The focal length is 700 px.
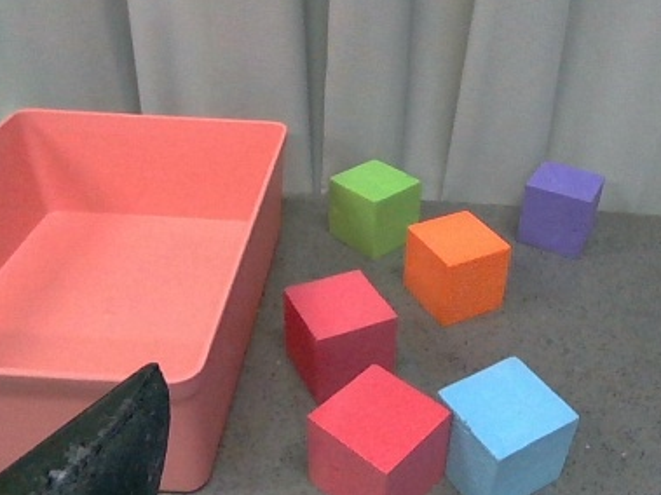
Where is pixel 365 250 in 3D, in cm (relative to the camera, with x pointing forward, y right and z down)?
(63.8, 3.3, 0.3)

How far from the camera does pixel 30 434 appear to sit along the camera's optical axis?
0.391 metres

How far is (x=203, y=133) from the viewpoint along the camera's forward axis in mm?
648

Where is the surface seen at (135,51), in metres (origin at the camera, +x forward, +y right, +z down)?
(0.696, -0.188, -0.190)

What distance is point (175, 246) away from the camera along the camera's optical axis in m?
0.652

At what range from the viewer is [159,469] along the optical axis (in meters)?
0.098

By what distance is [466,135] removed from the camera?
691 mm

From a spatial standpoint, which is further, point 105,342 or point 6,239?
point 6,239

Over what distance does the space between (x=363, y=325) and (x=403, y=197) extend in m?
0.200

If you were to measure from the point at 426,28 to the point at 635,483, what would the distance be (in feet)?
1.452

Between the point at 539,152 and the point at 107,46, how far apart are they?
0.438m

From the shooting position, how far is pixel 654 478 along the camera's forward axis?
42.5 cm

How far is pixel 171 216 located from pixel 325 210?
151mm

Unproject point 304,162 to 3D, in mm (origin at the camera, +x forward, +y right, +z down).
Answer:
(733, -26, -88)

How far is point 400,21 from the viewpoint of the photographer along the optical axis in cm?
64.0

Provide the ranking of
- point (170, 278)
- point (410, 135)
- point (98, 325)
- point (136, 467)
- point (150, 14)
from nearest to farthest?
point (136, 467) < point (98, 325) < point (170, 278) < point (150, 14) < point (410, 135)

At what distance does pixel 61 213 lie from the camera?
699 mm

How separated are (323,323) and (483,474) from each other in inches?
5.60

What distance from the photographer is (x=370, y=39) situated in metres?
0.641

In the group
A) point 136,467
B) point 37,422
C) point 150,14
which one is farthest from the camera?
point 150,14

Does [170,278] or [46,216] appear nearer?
[170,278]

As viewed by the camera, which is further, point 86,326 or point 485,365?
point 86,326

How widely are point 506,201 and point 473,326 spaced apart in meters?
0.217
